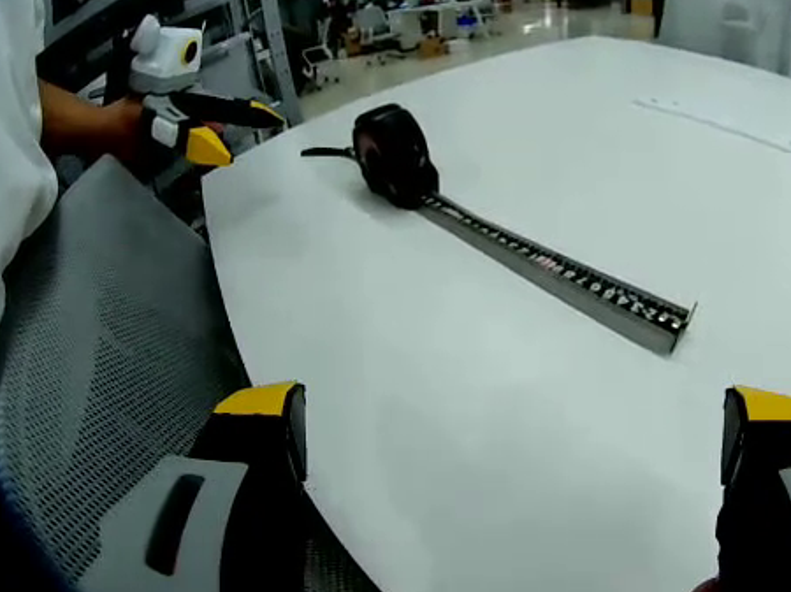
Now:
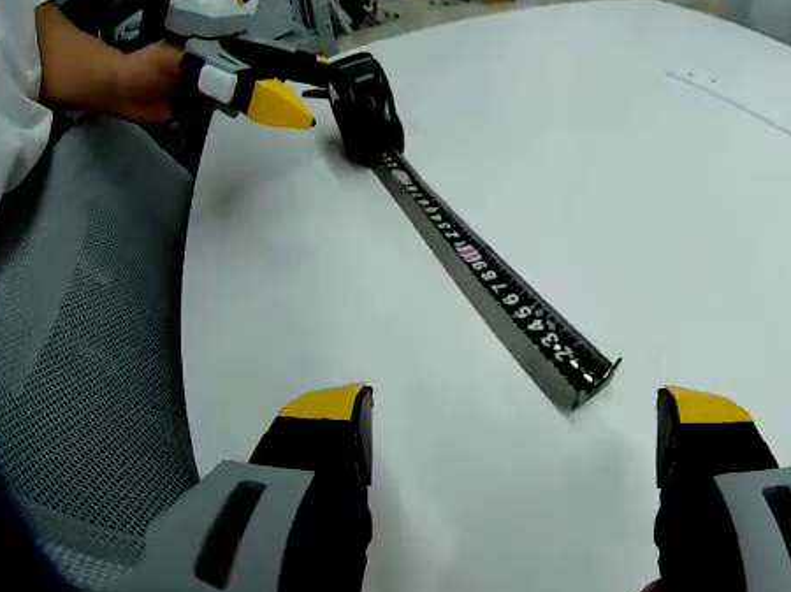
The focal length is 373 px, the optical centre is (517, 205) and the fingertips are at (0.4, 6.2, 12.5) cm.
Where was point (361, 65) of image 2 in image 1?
[394, 115]
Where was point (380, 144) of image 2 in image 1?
[419, 189]
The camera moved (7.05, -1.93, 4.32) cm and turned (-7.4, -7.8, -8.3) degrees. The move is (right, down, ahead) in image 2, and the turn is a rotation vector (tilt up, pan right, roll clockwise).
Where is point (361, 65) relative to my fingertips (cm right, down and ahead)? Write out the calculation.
In image 1: (394, 115)
Lens distortion: too large to triangulate
Depth: about 27.4 cm
Right of the camera: about -12.9 cm
Down from the camera: about -11.6 cm
From the fingertips = (right, down, depth) - fingertips = (-12.9, -11.6, 27.4) - (0.4, 6.2, 12.5) = (-13.3, -17.8, 14.9) cm
Between the fingers? no
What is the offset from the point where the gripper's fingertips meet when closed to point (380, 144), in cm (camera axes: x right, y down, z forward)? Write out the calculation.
In image 1: (419, 189)
Lens distortion: small
Corrected for the turn = (419, 189) rotated by (7.4, 7.8, 8.3) degrees = (477, 131)
Parallax in x = 477 - 380 = 97 px
Pixels from centre = 477 - 517 = -40 px
Depth = (focal length * move right - pixels from centre * move ahead) / parallax = (373 * 7.05 - (-40) * 4.32) / 97 = (2629.65 - (-172.8)) / 97 = 2802.45 / 97 = 28.9 cm
Right of the camera: about -11.2 cm
Down from the camera: about -5.0 cm
From the fingertips = (right, down, depth) - fingertips = (-11.2, -5.0, 28.9) - (0.4, 6.2, 12.5) = (-11.6, -11.2, 16.4) cm
Between the fingers? no
